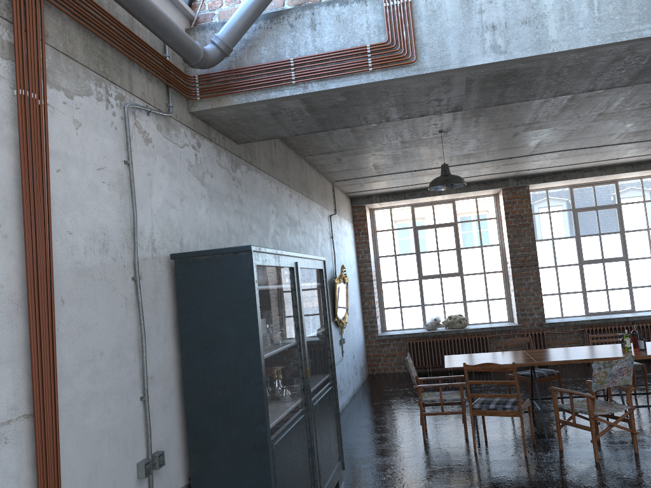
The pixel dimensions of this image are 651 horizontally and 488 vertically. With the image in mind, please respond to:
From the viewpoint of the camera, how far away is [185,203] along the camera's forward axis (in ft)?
13.6

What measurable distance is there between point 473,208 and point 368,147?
5514mm

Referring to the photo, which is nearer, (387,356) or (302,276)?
(302,276)

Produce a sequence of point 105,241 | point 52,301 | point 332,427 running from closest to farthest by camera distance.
point 52,301 → point 105,241 → point 332,427

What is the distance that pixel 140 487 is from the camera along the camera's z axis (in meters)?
3.17

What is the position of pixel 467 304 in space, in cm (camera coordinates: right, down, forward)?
(320, 135, 1269)

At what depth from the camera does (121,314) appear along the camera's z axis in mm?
3171

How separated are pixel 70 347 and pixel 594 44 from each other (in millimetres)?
3710

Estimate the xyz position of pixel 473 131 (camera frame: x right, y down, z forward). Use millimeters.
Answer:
(2016, -1530, 7688)

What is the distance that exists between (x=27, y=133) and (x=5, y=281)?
0.67 meters

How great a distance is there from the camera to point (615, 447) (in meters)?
6.00

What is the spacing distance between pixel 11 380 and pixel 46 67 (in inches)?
58.9

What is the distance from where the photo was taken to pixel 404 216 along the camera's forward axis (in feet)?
42.9

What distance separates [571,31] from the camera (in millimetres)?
3828

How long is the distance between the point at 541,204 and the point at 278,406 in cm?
1015

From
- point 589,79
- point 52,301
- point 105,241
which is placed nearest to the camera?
point 52,301

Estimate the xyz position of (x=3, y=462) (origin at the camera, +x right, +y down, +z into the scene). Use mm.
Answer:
(-1280, 870, 2240)

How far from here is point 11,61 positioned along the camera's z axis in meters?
2.53

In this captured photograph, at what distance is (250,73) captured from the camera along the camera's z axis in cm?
426

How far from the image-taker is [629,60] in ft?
13.6

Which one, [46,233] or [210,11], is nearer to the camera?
[46,233]

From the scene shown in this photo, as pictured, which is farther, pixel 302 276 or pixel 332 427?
pixel 332 427

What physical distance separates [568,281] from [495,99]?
8692 millimetres
